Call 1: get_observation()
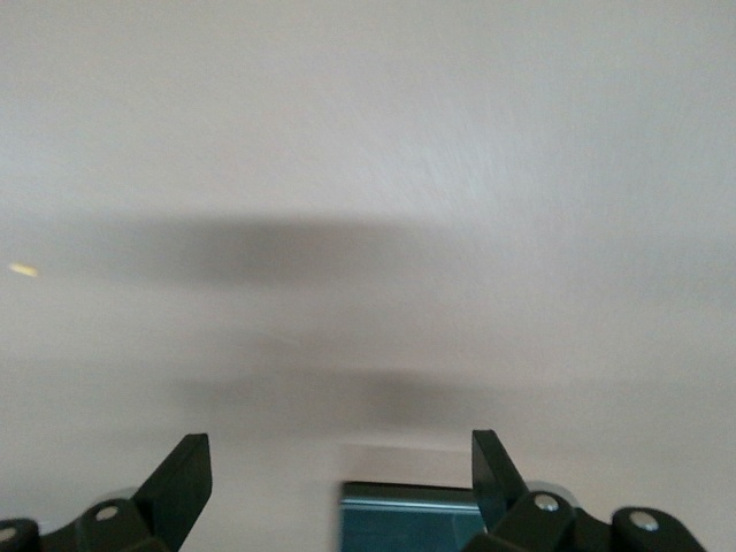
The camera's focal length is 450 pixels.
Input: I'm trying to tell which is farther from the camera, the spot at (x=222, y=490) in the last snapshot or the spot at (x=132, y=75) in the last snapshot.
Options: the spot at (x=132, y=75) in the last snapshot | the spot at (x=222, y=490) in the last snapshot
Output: the spot at (x=222, y=490) in the last snapshot
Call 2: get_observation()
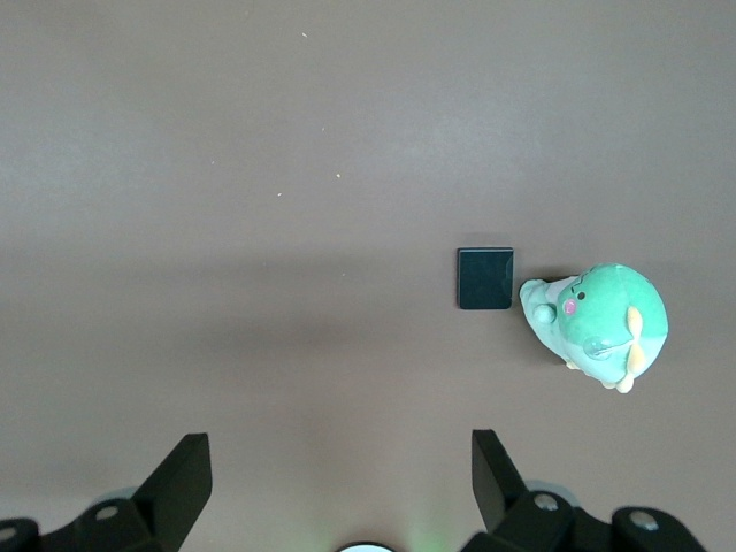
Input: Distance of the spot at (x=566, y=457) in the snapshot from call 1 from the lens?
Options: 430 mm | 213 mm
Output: 213 mm
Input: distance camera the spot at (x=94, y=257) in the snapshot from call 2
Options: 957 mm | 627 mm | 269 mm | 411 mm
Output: 627 mm
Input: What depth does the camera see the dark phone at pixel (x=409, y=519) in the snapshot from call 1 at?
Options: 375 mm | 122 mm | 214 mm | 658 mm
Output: 214 mm
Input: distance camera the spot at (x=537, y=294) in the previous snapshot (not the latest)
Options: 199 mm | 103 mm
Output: 199 mm
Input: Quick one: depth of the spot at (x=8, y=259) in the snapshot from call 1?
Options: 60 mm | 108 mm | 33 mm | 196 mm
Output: 196 mm
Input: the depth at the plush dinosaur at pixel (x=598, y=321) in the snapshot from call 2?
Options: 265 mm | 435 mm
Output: 435 mm
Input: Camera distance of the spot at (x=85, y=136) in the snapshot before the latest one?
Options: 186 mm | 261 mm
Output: 186 mm
